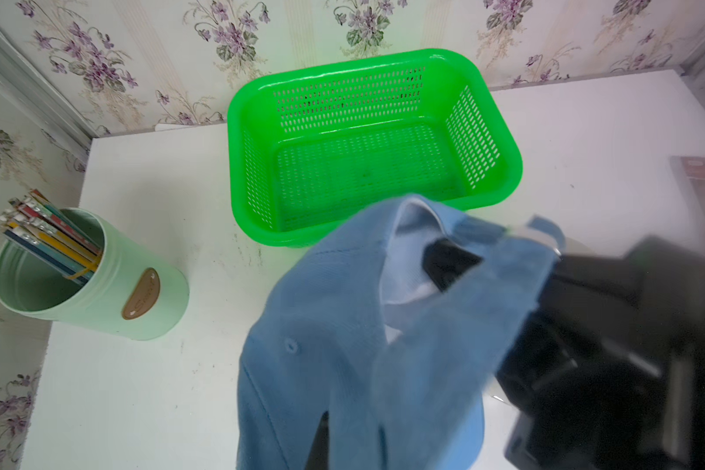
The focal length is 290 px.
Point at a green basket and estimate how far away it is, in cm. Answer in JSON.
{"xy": [345, 135], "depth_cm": 51.8}
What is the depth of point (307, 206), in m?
0.469
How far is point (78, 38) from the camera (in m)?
0.433
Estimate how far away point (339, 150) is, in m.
0.508
